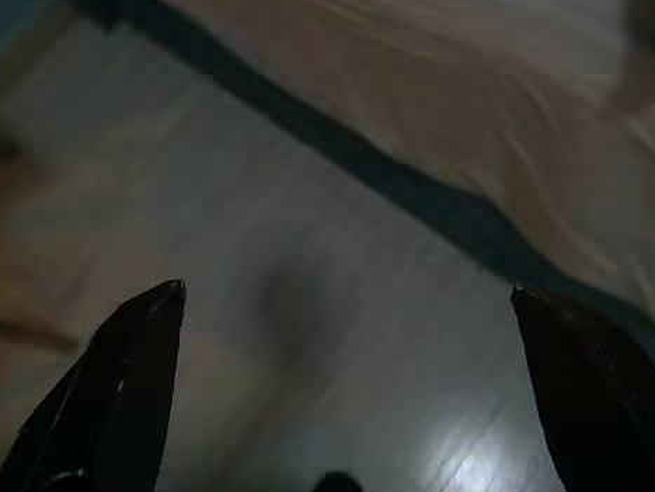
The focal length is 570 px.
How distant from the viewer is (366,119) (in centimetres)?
58.6

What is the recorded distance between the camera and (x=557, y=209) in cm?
47.8

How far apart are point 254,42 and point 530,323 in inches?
22.42

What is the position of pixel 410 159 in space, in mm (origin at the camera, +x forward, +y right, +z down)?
(592, 85, -91)

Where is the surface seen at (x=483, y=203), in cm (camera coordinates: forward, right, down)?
(57.9, 15.7, -4.3)

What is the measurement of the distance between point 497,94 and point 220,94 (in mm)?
559

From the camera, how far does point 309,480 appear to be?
0.710m

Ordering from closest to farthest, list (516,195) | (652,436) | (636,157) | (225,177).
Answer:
(652,436)
(636,157)
(516,195)
(225,177)

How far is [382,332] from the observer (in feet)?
2.450

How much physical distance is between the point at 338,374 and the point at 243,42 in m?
0.425

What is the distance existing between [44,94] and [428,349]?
28.68 inches

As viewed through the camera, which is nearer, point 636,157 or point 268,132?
point 636,157

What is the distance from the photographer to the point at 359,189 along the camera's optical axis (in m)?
0.816

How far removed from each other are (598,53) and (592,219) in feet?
0.482

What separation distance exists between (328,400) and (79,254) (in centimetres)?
42.5

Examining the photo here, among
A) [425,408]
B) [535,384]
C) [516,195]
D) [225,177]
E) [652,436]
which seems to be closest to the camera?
[652,436]

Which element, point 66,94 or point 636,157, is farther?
point 66,94

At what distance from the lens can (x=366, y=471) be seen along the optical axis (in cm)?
70.4

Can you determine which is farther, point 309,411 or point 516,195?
point 309,411

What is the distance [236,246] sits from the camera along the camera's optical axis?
81.5cm

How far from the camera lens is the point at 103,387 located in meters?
0.076

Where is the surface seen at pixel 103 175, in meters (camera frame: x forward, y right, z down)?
(0.857, -0.346, -0.108)

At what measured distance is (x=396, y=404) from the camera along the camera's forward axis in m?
0.720
